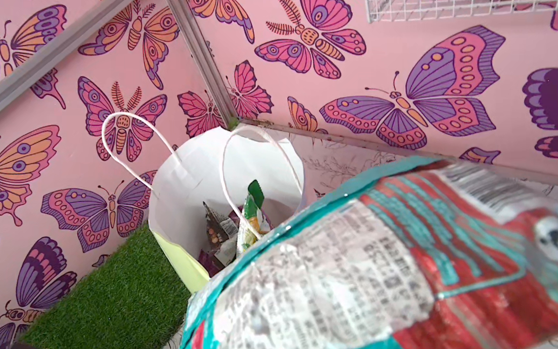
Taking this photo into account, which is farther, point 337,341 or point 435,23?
point 435,23

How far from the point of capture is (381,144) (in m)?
0.721

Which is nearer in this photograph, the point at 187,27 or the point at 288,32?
the point at 288,32

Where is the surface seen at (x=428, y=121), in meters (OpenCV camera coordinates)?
(0.253, -0.084, 0.638)

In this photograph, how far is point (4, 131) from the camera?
1.720ft

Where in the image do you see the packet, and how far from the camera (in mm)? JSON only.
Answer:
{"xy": [395, 276], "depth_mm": 74}

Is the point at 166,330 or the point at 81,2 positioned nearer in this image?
the point at 166,330

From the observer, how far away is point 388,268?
0.075 m

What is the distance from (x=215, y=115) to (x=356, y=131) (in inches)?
15.62

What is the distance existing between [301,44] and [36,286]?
2.373ft

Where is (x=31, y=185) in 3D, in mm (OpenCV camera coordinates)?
(-489, 20, 573)

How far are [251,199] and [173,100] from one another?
21.23 inches

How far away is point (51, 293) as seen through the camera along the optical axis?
2.097 feet

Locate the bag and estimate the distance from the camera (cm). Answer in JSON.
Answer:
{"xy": [195, 186], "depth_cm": 46.2}

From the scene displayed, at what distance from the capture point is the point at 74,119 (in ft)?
2.030

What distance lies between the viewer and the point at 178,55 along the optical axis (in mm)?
791

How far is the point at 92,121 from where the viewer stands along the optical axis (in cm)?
64.7

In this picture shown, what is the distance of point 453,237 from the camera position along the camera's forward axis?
0.258ft

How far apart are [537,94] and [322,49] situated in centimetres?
32.2
